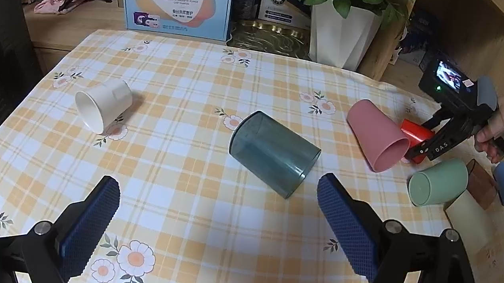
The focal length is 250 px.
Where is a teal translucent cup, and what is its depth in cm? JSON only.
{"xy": [272, 154], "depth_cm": 25.1}
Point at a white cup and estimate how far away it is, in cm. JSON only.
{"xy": [103, 103], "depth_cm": 28.9}
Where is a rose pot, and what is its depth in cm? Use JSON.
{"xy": [342, 37], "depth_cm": 43.8}
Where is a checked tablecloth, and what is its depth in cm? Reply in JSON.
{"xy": [178, 239], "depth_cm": 22.6}
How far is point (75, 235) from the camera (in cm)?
6.7
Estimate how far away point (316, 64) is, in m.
0.492
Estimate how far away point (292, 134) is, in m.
0.264
